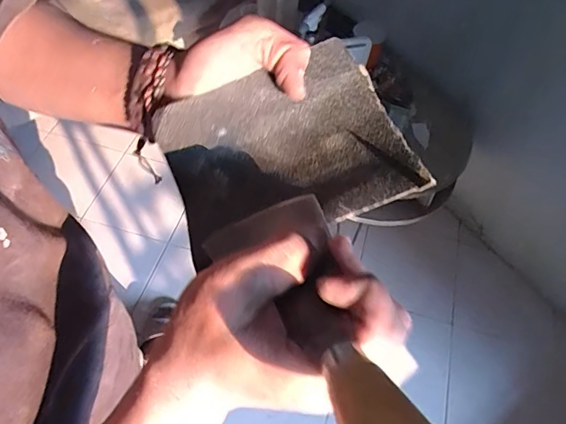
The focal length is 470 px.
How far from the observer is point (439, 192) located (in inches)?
50.93

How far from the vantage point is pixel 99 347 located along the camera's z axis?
330 millimetres

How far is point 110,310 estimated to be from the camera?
1.154 feet

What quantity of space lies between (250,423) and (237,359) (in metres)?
1.15

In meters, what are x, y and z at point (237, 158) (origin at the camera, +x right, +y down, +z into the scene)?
(-0.030, -0.035, 0.306)

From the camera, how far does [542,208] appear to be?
4.909ft

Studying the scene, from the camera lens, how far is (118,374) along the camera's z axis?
354 mm

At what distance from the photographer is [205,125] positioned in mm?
286

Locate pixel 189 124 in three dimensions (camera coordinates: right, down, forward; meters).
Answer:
(-0.056, -0.052, 0.281)

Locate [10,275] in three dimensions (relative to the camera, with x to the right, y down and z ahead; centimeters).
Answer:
(-15.1, 3.5, 25.9)

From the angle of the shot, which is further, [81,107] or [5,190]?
[81,107]

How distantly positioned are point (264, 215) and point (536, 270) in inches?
62.58

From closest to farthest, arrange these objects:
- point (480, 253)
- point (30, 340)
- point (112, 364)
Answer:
point (30, 340) < point (112, 364) < point (480, 253)

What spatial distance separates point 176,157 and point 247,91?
6.0 cm

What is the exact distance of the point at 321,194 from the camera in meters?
0.27

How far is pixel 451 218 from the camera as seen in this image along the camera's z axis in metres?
1.73

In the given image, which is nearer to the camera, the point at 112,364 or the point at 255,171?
the point at 255,171

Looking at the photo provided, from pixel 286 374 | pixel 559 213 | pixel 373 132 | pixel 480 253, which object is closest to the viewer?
pixel 286 374

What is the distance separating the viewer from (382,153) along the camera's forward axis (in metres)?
0.28

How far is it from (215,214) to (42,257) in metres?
0.11

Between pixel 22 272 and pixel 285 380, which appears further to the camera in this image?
pixel 22 272

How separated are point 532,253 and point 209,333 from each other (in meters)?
1.64

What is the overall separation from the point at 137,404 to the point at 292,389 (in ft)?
0.26
